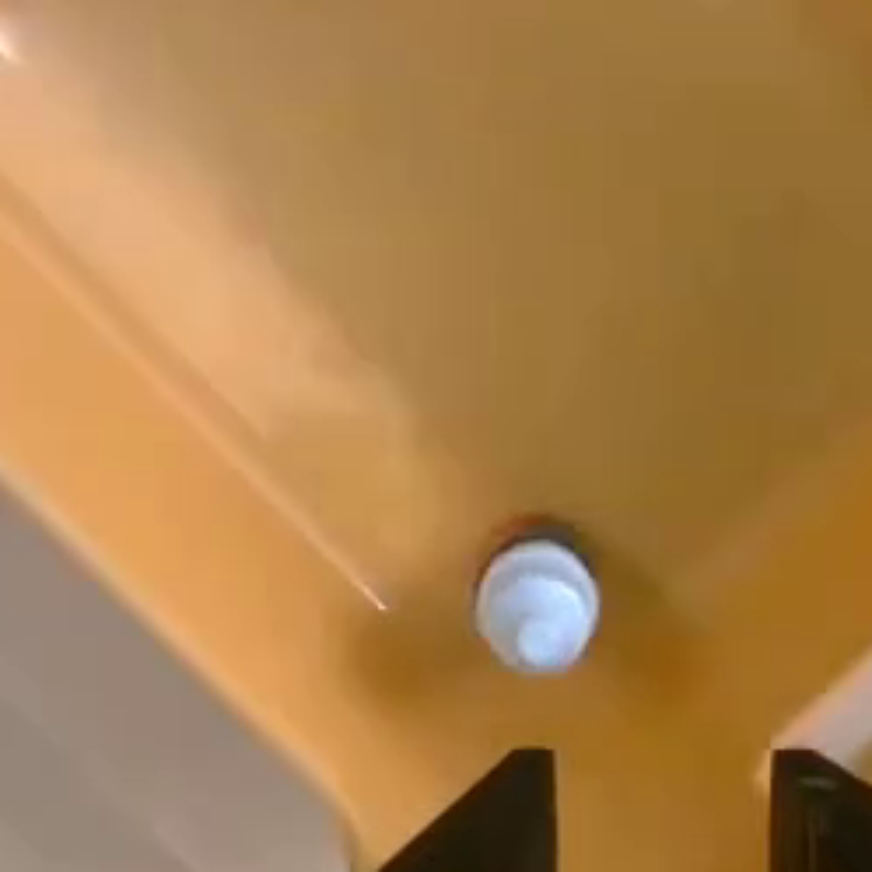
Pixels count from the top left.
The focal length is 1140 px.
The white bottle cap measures 1.9 cm across.
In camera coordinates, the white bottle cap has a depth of 18.2 cm.
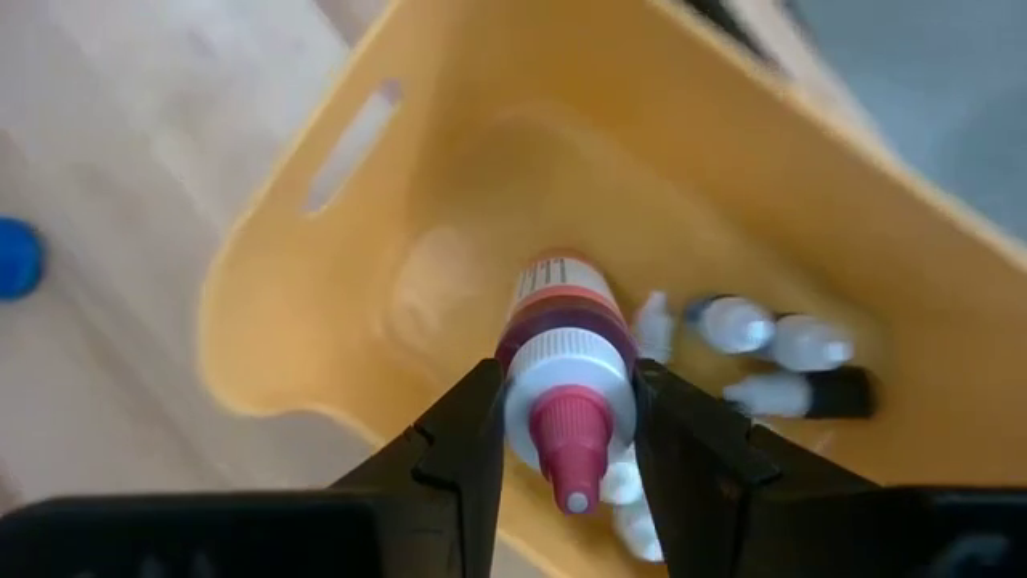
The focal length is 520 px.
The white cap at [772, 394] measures 1.4 cm across.
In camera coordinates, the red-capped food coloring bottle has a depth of 9.9 cm.
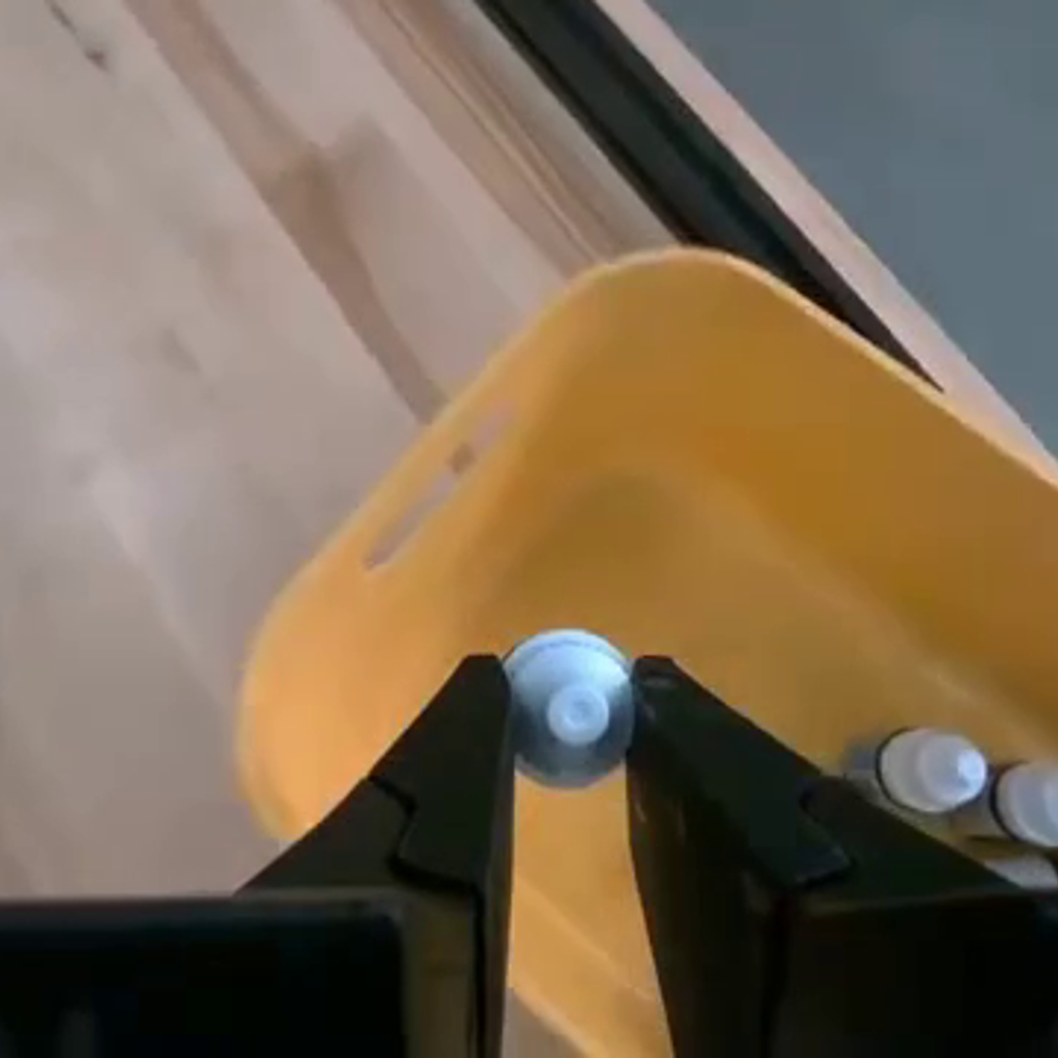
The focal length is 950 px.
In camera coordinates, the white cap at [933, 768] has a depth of 20.2 cm.
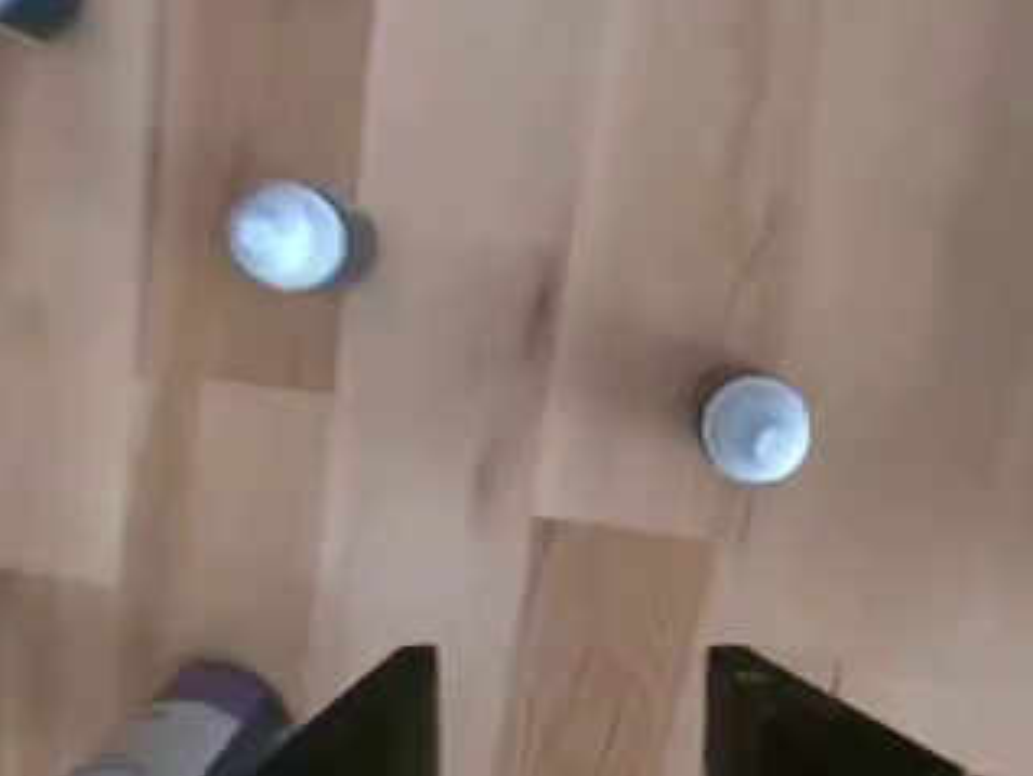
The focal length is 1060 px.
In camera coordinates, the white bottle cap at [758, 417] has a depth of 17.2 cm.
